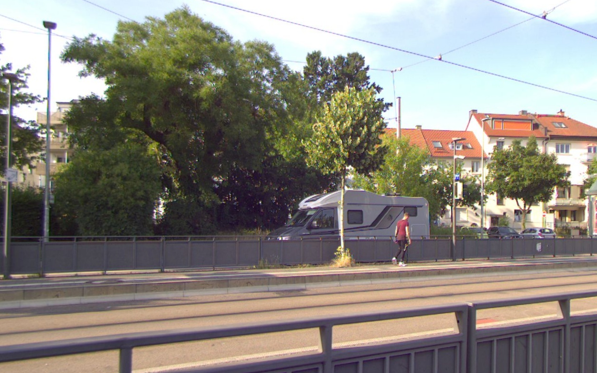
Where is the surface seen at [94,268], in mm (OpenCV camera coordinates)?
(-5159, 2009, 12148)

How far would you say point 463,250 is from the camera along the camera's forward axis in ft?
59.7

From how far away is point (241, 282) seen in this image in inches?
432

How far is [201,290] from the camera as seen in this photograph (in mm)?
10497

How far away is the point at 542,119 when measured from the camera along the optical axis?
63652 mm

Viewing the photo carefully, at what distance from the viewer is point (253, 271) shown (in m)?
11.5

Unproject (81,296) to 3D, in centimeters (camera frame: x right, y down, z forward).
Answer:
(-427, 209, 939)

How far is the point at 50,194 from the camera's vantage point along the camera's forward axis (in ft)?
60.1

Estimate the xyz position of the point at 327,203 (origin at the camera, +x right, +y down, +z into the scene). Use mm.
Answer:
(1111, 618, 17627)

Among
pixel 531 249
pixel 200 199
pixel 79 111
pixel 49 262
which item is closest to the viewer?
pixel 49 262

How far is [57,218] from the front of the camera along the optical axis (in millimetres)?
21530

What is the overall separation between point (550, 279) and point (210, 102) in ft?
48.3

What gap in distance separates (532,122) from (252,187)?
4969 cm

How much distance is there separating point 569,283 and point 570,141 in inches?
2289

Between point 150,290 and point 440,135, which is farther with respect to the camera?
point 440,135

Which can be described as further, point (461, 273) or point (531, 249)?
point (531, 249)

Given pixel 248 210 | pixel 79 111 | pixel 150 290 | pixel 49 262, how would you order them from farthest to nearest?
pixel 248 210 > pixel 79 111 > pixel 49 262 > pixel 150 290

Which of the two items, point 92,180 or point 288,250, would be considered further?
point 92,180

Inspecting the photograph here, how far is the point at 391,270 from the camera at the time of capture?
13.0m

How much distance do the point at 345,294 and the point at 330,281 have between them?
1941 mm

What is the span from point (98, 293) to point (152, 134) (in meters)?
16.5

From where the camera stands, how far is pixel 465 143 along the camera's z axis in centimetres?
6241

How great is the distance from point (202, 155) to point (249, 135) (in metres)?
3.29
